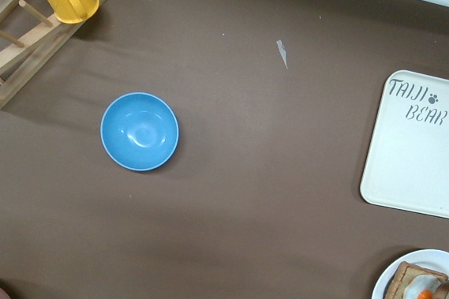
- the blue bowl at [139, 128] width, estimated: 135 mm.
- true distance the plate at [440, 261] to the blue bowl at [139, 128]: 648 mm.
